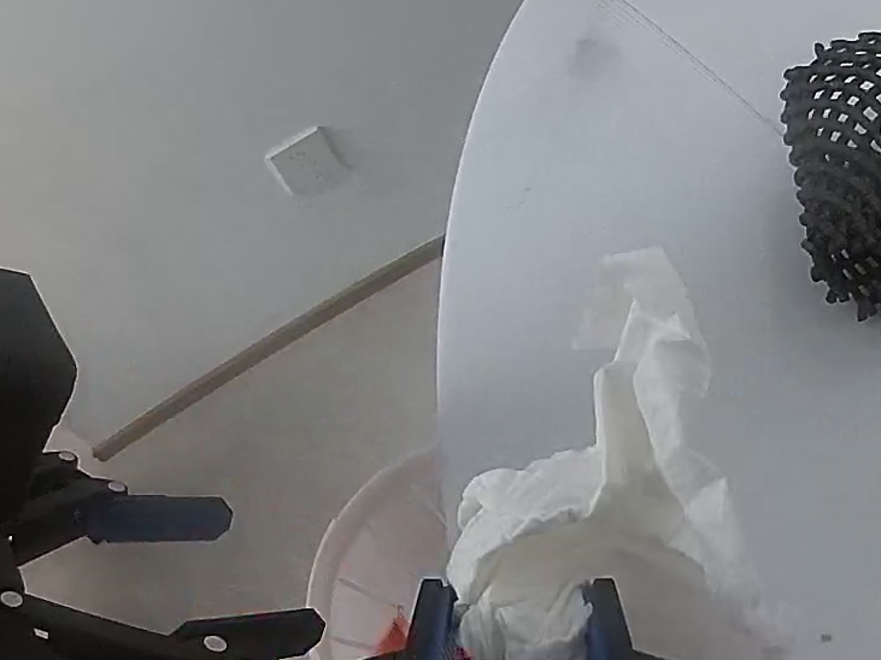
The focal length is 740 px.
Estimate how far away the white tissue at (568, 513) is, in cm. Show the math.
Actual size ~ 4.5 cm
Endpoints: (454, 546), (718, 471)
Size in the image = sqrt((718 - 454)**2 + (546 - 471)**2) = 274 px
Depth = focal length * actual size / size in the image = 740 * 4.5 / 274 = 12.2 cm
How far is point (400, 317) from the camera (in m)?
1.259
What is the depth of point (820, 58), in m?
0.253
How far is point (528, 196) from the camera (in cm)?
32.8
